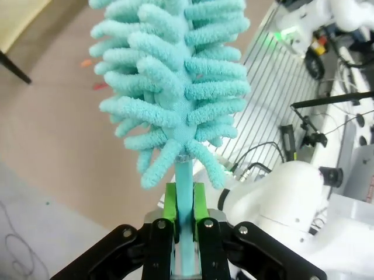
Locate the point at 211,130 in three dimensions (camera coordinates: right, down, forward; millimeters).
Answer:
(12, -7, 111)

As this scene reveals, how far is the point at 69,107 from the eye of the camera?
0.40 metres

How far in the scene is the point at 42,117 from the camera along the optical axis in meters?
0.38

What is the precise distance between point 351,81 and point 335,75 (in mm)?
170

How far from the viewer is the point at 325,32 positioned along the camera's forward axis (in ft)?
2.34

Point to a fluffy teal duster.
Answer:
[174,75]

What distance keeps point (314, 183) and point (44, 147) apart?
55.5cm

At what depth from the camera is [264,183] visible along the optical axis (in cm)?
41.4

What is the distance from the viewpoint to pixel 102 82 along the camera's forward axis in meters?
0.43

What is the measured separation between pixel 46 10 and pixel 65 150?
1.156 ft

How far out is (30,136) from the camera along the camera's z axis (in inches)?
14.59

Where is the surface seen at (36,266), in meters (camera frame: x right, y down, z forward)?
(-1.043, 0.848, 1.012)

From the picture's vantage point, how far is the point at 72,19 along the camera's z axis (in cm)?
38.9

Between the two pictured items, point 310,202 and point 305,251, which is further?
point 310,202

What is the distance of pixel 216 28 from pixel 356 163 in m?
1.18

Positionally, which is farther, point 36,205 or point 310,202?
point 36,205

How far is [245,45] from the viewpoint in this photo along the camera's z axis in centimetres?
57.8

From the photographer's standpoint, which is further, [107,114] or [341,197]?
[341,197]
